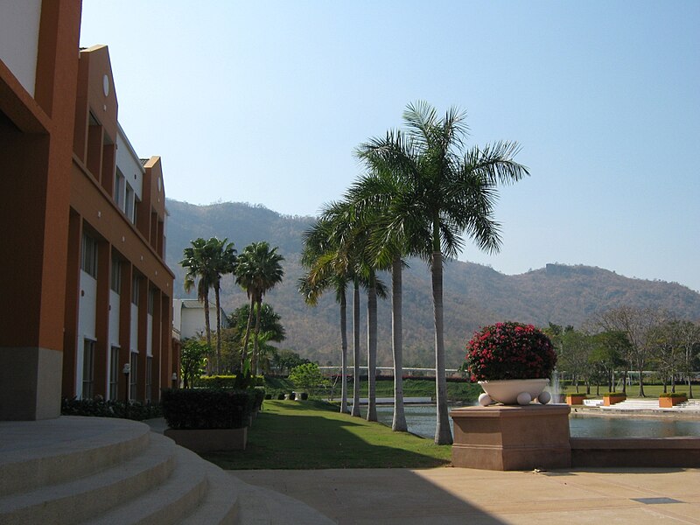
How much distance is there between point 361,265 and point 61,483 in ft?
76.2

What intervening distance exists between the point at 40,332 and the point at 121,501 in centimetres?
607

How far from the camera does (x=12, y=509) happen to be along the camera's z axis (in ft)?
14.1

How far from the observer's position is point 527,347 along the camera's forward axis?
13414 mm

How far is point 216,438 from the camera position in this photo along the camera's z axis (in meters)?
16.7

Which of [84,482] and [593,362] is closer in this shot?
[84,482]

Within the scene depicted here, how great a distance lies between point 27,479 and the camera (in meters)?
5.02

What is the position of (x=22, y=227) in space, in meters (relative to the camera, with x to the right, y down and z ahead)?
(-5.24, -0.55, 11.00)

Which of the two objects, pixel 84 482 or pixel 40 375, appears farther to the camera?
pixel 40 375

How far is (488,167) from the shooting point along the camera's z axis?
2188 cm

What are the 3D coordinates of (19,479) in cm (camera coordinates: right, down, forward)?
(-237, 155, 493)

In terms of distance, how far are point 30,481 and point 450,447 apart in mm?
15446

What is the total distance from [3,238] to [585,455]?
11030 mm

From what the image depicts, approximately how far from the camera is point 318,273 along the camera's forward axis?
31891 mm

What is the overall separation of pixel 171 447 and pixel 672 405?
53092mm

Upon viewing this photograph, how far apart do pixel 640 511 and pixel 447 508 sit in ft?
7.73

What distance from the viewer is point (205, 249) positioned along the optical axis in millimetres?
63719

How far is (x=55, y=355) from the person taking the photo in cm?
1152

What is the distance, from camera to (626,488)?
10.3 meters

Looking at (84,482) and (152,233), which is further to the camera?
(152,233)

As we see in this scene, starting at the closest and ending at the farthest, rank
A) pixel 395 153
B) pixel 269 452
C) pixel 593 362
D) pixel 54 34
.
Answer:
pixel 54 34
pixel 269 452
pixel 395 153
pixel 593 362

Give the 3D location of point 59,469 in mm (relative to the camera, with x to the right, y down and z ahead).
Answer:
(-2303, 1643, 5457)

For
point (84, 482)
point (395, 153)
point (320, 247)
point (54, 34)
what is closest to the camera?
point (84, 482)
